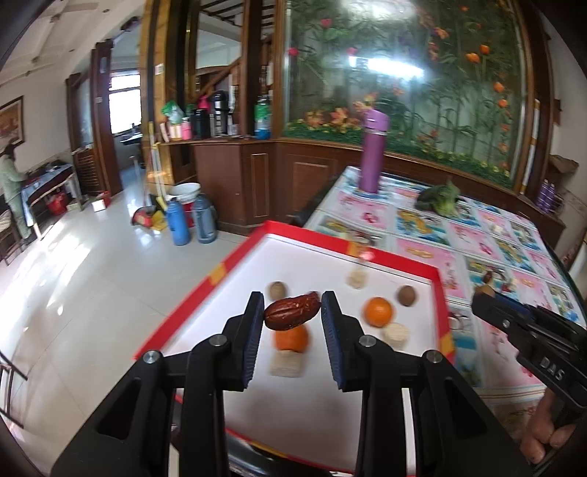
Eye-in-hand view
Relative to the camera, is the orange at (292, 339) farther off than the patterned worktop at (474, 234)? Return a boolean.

false

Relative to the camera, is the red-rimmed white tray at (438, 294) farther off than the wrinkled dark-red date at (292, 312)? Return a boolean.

true

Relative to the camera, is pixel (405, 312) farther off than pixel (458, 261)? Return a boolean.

false

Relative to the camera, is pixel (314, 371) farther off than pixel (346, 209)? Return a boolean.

false

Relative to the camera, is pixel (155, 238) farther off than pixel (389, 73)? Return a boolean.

true

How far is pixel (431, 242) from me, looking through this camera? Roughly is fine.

38cm

